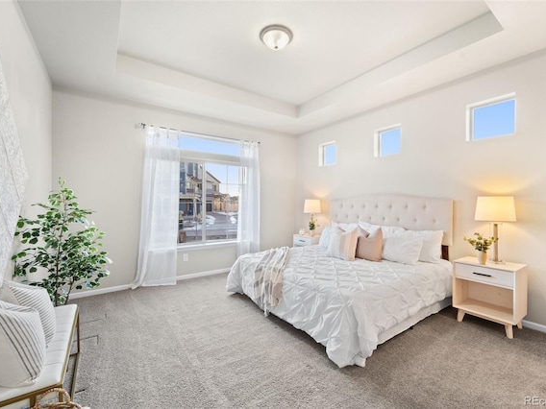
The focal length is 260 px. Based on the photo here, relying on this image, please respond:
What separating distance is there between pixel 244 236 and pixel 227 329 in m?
2.33

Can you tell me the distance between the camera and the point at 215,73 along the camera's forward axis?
343 centimetres

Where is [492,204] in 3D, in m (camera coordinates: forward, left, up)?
(2.55, -2.21, 0.00)

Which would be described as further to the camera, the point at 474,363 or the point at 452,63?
the point at 452,63

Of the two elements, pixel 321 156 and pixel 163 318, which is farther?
pixel 321 156

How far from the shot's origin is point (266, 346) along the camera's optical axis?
7.54 feet

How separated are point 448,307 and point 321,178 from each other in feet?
9.50

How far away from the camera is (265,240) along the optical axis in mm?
5216

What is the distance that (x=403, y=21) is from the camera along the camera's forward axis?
240cm

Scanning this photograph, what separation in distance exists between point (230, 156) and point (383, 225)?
2875mm

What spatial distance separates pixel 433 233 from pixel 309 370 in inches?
87.2

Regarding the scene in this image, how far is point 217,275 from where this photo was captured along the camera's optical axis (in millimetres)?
4532

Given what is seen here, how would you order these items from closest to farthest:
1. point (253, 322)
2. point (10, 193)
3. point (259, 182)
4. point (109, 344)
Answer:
1. point (10, 193)
2. point (109, 344)
3. point (253, 322)
4. point (259, 182)

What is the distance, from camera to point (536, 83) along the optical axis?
253 centimetres

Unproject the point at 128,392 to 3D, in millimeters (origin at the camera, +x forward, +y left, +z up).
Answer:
(1760, 965, -1257)

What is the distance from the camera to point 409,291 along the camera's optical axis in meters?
2.40

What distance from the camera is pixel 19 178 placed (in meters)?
1.91

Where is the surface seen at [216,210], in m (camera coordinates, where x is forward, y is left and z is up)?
(4.83, 1.03, -0.12)

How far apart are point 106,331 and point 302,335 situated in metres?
1.89

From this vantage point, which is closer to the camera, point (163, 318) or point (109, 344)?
point (109, 344)

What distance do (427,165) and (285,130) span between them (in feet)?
8.97

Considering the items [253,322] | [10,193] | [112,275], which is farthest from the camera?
[112,275]

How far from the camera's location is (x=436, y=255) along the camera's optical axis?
3045 mm
